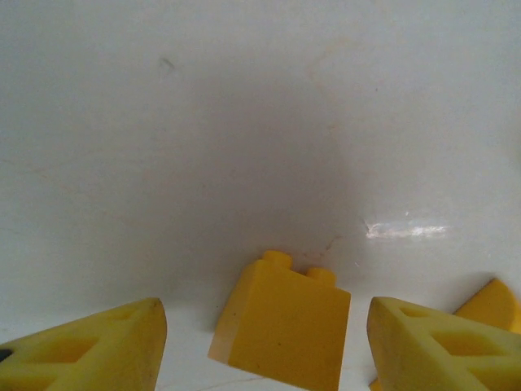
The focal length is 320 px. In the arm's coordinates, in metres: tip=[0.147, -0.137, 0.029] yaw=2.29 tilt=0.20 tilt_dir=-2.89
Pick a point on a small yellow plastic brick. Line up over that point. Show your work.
Small yellow plastic brick: pixel (281, 330)
Going straight down, the gripper lands at: (266, 314)
Offset right in the image ≈ 0.003 m
Offset up in the image ≈ 0.001 m
Image right, in the arm's axes = (cos(yaw), sin(yaw)) = (cos(2.29), sin(2.29)) = (-0.659, 0.752)
Image up, in the arm's axes = (-sin(yaw), cos(yaw)) = (-0.752, -0.659)
Move = offset right × image right + offset up × image up = 0.003 × (-0.659, 0.752) + 0.001 × (-0.752, -0.659) = (-0.003, 0.002) m
Target = tip + move = (0.147, -0.137) + (-0.003, 0.002) = (0.144, -0.135) m
Distance to move = √((-0.003)² + 0.002²) = 0.004 m
Lined up before moving (within 0.02 m)? 0.004 < 0.02, so yes
